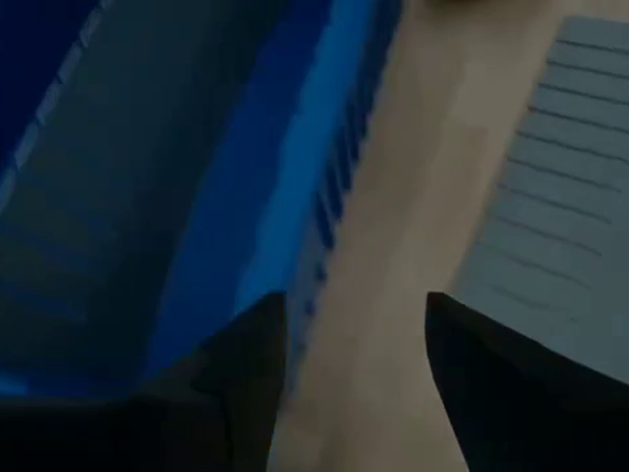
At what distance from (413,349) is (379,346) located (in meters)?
0.03

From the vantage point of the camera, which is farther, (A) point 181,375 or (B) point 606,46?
(B) point 606,46

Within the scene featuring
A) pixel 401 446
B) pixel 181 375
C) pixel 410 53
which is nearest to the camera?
pixel 181 375

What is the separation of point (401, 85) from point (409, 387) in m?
0.31

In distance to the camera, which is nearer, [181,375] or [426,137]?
[181,375]

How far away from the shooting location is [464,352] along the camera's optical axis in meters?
0.08

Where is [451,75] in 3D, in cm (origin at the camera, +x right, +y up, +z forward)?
(14.8, 17.3, 45.5)

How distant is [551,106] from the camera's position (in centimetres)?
41.2

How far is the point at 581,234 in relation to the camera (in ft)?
1.16

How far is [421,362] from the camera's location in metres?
0.34

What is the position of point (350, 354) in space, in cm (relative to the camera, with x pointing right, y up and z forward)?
(3.0, -9.9, 35.2)

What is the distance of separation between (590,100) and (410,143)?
177mm

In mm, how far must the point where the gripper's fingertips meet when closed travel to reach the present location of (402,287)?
267

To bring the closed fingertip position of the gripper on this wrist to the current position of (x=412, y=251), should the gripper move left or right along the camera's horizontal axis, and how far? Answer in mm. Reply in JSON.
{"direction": "right", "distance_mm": 76}

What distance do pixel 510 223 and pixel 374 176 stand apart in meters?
0.13

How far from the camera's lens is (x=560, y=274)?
1.126 feet

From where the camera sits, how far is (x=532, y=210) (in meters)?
0.37

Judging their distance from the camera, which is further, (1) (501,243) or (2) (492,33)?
(2) (492,33)

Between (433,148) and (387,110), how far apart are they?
7.0 cm

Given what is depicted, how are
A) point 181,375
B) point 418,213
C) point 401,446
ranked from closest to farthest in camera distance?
point 181,375, point 401,446, point 418,213

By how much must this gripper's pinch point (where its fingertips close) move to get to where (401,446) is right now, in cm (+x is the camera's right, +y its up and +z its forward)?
(5.4, -13.9, 20.6)

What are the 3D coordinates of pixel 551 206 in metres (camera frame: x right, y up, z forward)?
(0.209, 0.026, 0.369)

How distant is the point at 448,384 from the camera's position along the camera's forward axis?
9.2cm

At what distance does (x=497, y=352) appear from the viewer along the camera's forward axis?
0.07 metres

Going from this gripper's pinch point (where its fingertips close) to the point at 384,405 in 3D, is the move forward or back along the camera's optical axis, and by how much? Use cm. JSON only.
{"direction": "forward", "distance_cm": 22.1}

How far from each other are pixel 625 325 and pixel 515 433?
0.33 metres

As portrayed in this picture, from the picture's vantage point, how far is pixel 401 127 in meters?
0.44
